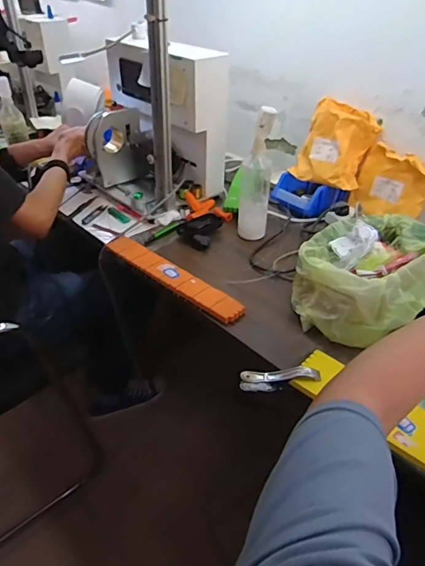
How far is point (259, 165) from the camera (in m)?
0.90
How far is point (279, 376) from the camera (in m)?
0.65
